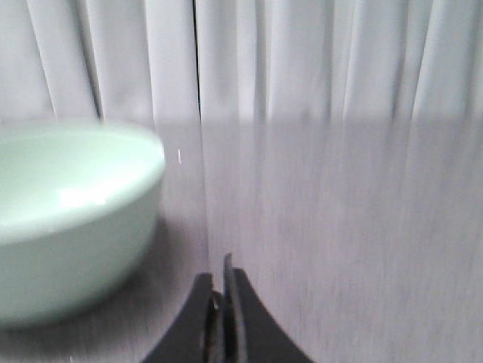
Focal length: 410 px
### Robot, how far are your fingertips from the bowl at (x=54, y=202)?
323 millimeters

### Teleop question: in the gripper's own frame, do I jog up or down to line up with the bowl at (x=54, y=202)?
down

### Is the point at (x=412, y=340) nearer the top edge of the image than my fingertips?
no

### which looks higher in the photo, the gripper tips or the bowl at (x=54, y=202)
the bowl at (x=54, y=202)

